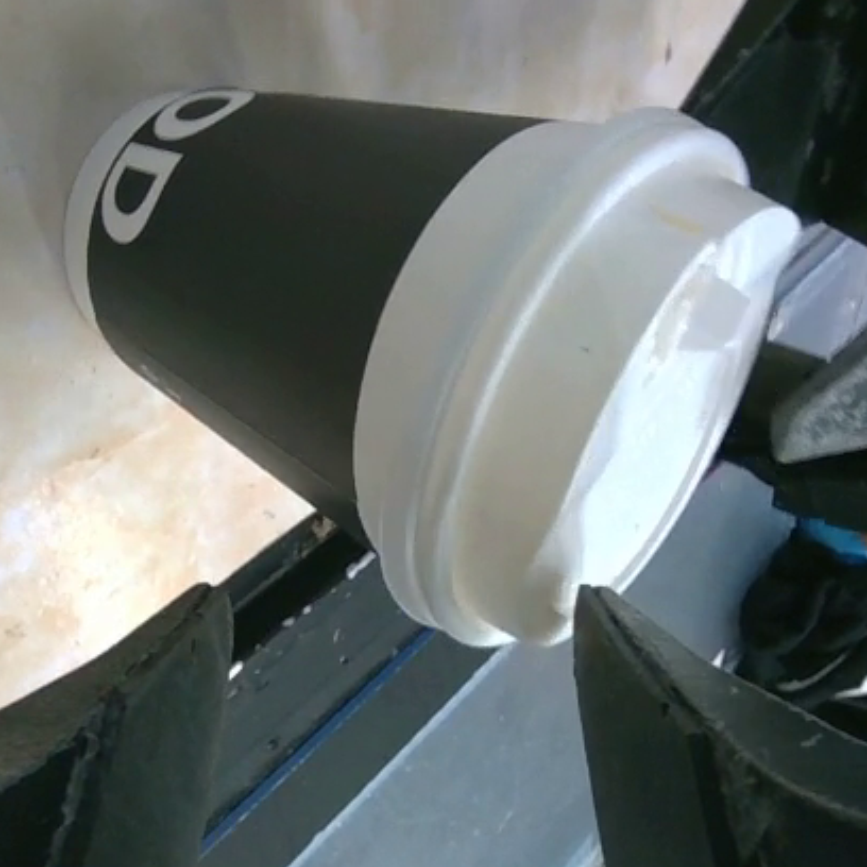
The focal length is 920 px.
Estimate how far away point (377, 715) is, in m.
0.368
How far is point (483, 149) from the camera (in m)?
0.131
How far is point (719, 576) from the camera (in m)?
0.701
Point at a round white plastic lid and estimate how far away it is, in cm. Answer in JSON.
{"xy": [568, 336], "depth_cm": 11.3}
